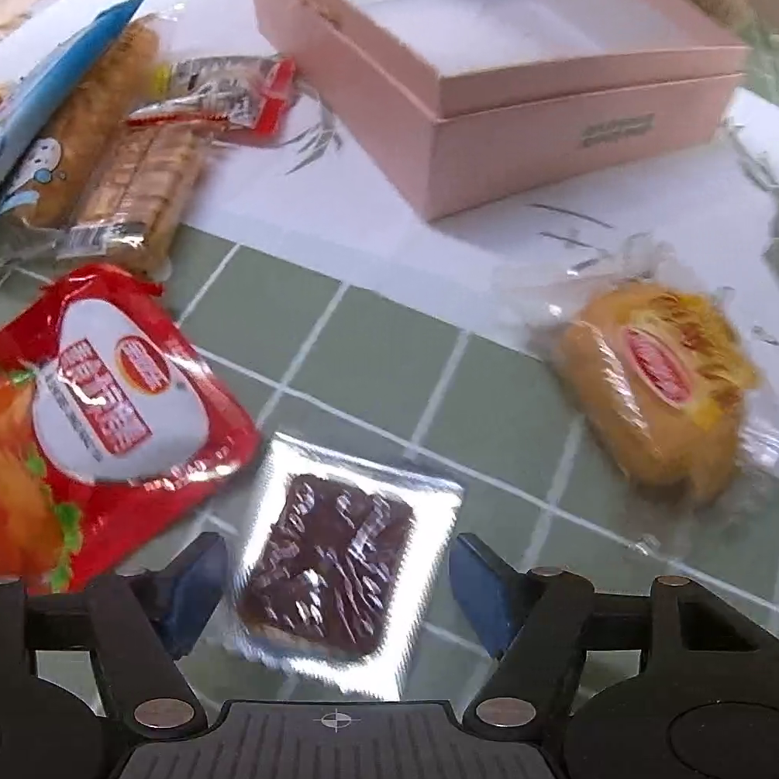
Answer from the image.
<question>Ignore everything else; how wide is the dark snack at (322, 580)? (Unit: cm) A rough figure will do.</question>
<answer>4 centimetres.</answer>
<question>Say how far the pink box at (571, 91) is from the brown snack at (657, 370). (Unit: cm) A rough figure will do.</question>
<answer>11 centimetres.</answer>
